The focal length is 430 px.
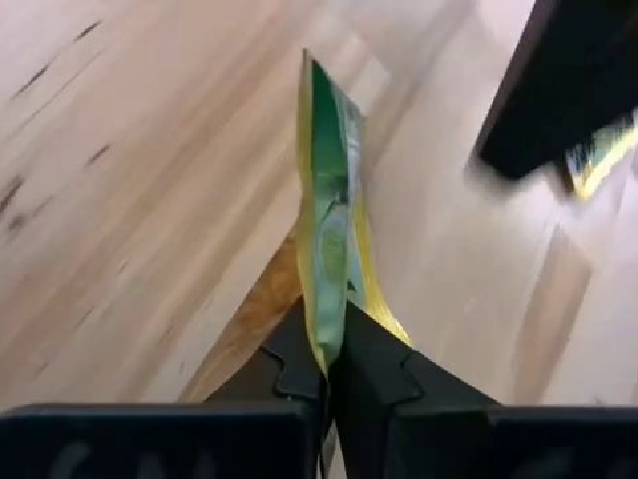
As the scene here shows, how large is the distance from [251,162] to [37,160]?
0.040 metres

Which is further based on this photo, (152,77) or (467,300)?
(467,300)

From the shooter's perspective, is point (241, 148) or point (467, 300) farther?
point (467, 300)

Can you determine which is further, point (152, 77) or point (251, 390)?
point (152, 77)

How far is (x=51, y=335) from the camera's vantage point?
0.223ft

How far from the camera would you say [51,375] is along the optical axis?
6.8cm

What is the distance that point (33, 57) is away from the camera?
73mm

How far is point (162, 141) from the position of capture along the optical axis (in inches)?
3.24

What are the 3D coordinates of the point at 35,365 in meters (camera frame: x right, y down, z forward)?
(-0.046, 0.021, 0.067)

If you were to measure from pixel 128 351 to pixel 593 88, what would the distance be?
3.62 inches

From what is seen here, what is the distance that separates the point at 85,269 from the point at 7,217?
0.58 inches

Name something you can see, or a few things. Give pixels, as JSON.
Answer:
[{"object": "green-and-yellow tea sachet", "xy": [328, 212]}]

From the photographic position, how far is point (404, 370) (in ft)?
0.225

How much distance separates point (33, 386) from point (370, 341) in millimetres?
58

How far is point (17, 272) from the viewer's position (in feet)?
0.218

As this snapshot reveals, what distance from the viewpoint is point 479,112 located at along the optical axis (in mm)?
142

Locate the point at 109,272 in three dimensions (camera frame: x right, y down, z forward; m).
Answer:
(-0.037, 0.006, 0.074)

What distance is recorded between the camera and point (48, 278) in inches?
2.70
